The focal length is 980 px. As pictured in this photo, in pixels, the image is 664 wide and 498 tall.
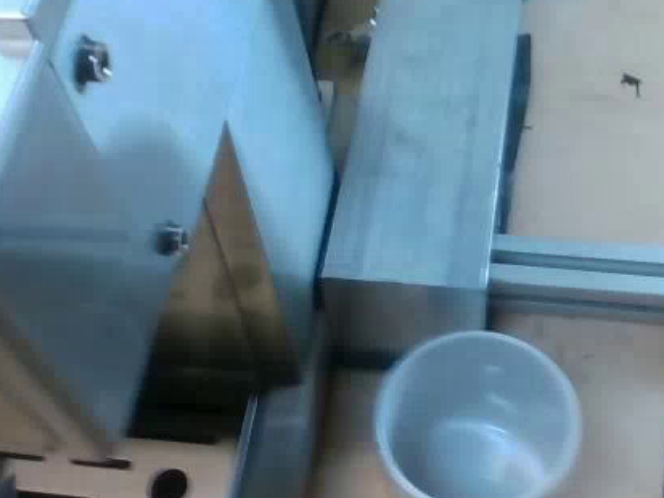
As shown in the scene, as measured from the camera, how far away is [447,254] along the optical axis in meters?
0.458

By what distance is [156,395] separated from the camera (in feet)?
1.508

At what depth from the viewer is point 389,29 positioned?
54.7 cm

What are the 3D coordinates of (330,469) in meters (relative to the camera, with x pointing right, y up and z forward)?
(-0.001, -0.112, 0.490)

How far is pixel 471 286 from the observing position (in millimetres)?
446

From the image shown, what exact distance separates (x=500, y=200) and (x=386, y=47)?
104mm

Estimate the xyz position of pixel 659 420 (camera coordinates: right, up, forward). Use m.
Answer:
(0.161, -0.085, 0.485)

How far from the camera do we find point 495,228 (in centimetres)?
49.8

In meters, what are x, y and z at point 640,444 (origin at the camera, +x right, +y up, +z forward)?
(0.150, -0.096, 0.480)

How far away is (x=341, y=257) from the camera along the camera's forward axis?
1.517 feet

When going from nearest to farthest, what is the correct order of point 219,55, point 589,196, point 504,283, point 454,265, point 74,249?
point 74,249
point 219,55
point 454,265
point 504,283
point 589,196

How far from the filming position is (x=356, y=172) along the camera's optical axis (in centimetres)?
49.2

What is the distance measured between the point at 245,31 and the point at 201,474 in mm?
203

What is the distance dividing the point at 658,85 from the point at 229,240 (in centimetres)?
34.5

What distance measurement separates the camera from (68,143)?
0.723 feet

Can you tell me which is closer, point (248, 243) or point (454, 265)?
point (248, 243)

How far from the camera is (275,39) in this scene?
371 millimetres

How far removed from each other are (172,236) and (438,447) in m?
0.225

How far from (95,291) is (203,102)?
0.283ft

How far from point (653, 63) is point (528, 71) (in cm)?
7.6

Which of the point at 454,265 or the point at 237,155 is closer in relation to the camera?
the point at 237,155

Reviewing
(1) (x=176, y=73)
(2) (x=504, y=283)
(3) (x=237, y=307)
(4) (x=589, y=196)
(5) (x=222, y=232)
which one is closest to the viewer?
(1) (x=176, y=73)

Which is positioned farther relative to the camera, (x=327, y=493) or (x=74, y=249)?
(x=327, y=493)
